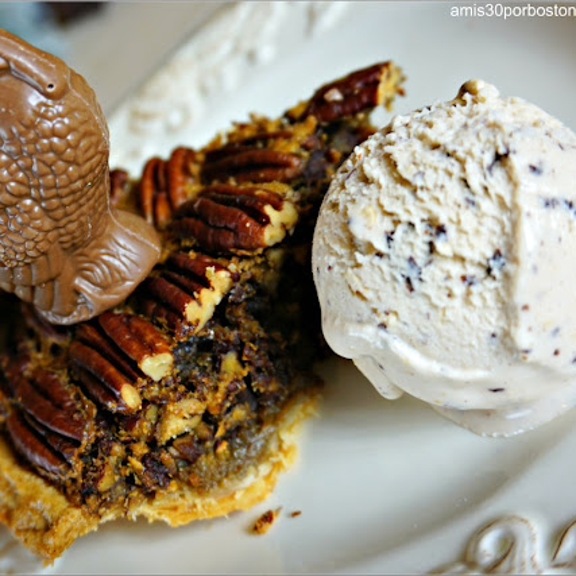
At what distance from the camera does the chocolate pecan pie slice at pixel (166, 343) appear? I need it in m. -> 0.177
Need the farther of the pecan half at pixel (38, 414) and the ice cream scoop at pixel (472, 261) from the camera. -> pecan half
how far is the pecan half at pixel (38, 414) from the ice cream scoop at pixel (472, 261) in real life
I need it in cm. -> 8.1
